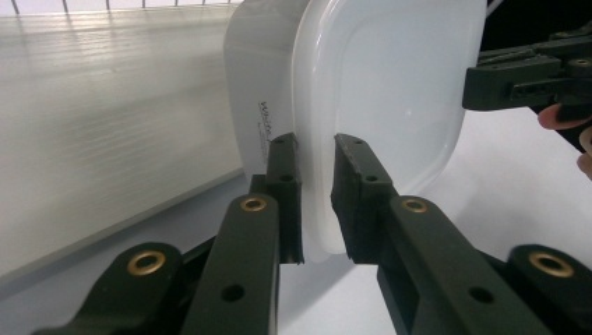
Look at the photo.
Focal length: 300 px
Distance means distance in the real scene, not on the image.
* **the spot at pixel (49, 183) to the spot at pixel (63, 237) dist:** 3cm
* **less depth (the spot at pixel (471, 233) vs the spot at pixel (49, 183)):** the spot at pixel (49, 183)
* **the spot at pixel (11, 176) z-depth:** 14cm
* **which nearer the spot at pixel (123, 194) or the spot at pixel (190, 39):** the spot at pixel (123, 194)
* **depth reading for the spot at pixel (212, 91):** 21cm
